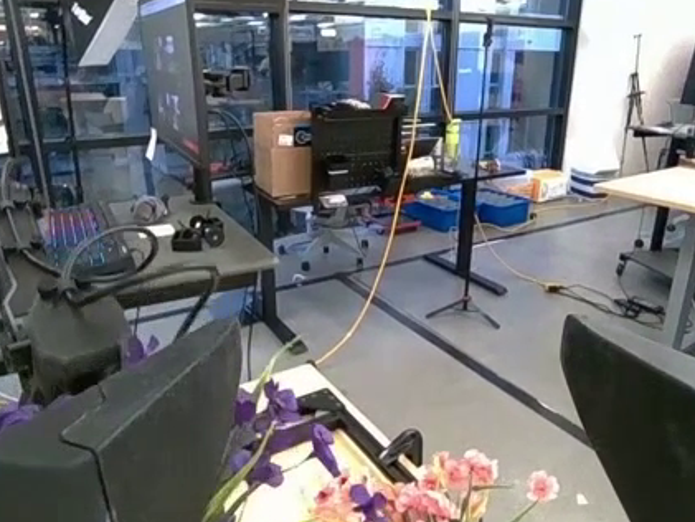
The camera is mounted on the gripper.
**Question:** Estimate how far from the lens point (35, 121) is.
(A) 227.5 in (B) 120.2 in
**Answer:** B

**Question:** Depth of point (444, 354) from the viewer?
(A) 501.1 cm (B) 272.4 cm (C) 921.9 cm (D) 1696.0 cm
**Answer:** B

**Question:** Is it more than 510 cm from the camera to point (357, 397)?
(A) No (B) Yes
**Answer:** A

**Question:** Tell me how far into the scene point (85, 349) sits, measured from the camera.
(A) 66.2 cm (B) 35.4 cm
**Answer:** B

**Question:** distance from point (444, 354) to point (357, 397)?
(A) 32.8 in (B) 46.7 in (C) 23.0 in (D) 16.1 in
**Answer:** C

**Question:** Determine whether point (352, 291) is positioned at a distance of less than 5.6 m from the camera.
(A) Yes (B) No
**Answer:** A

